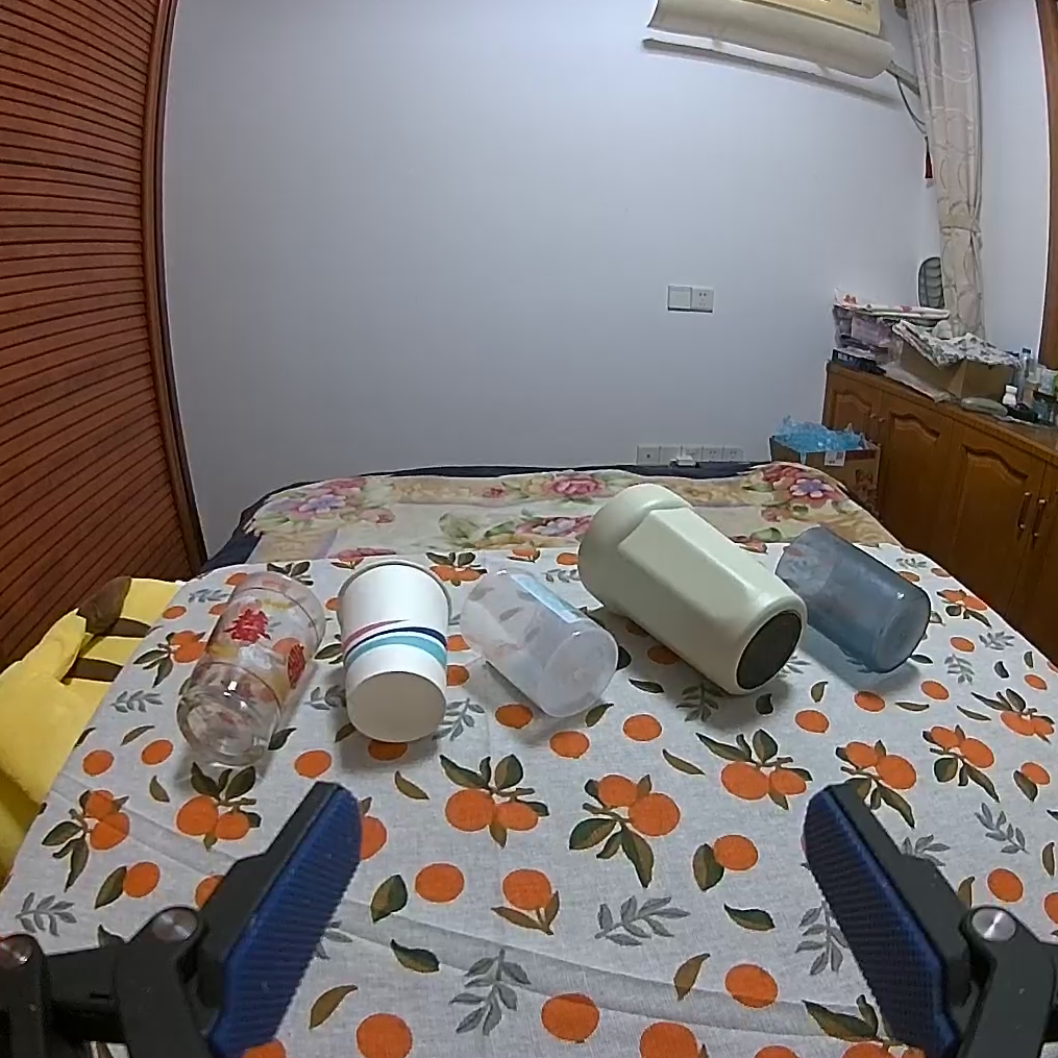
Prompt: If the image were flipped left-to-right, on which side of the white paper cup would the cream faceted tumbler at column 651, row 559 be, left or right?
Response: left

Prompt: If a wiper moved rightward across the whole photo, which would it pass later, the white paper cup or the cream faceted tumbler?
Response: the cream faceted tumbler

